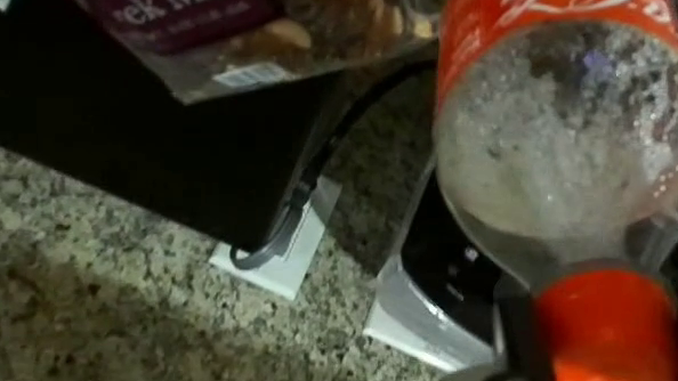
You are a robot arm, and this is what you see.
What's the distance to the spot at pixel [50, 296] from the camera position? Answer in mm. approx. 587 millimeters
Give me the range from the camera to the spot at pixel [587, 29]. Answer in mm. approx. 191 millimeters
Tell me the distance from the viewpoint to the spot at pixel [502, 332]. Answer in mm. approx. 149 millimeters
